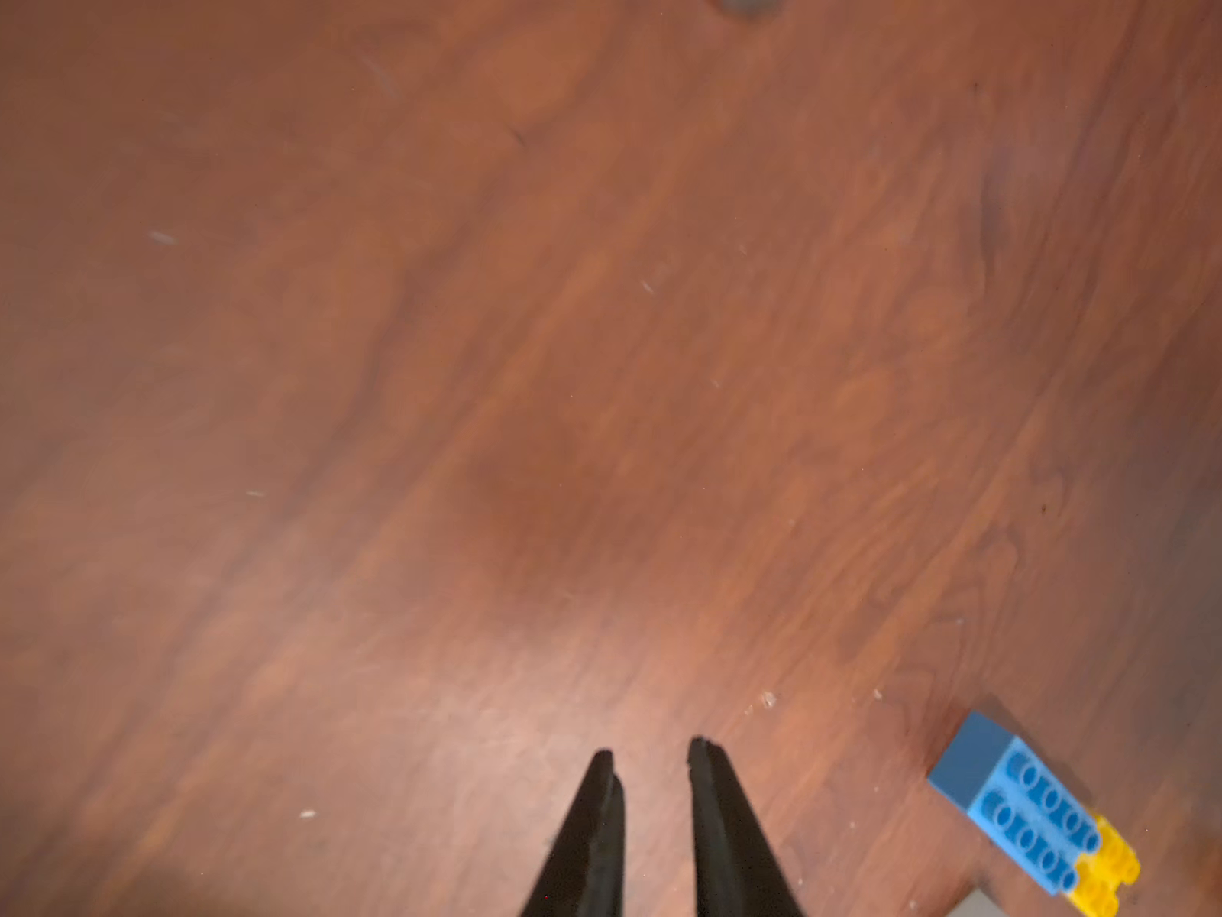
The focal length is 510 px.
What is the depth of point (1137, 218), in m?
0.196
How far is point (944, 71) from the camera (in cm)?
16.5
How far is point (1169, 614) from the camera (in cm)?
22.5
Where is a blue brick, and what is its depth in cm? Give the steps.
Location: (991, 775)
Endpoints: (989, 836), (1049, 771)
Apparent span = sqrt((1049 - 989)^2 + (836 - 771)^2) = 88 px
Physical span: about 3.1 cm
Depth = focal length * physical span / apparent span = 510 * 3.1 / 88 = 18.0 cm
